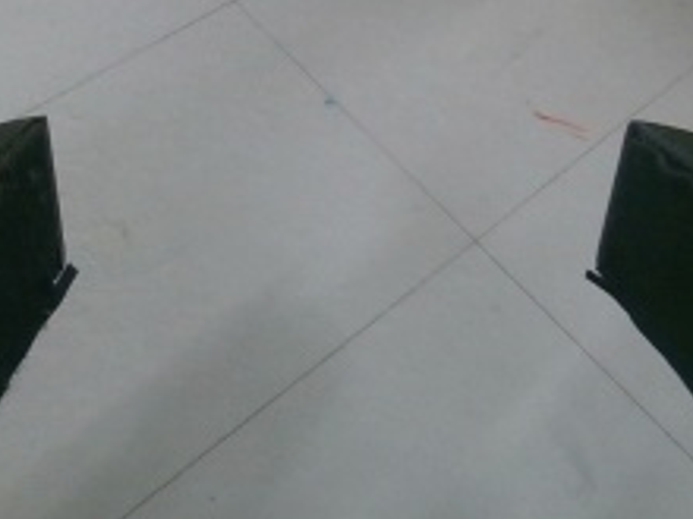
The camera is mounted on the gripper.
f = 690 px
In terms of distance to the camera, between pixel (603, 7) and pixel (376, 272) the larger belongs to pixel (603, 7).
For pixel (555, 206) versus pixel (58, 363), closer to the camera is pixel (58, 363).
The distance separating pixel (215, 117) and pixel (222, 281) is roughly 1.7 inches.
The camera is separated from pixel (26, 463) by 4.9 inches.
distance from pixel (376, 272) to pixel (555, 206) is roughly 1.8 inches
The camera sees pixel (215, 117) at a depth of 6.5 inches.
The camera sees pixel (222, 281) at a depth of 5.8 inches.
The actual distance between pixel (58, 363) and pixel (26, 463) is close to 0.8 inches.
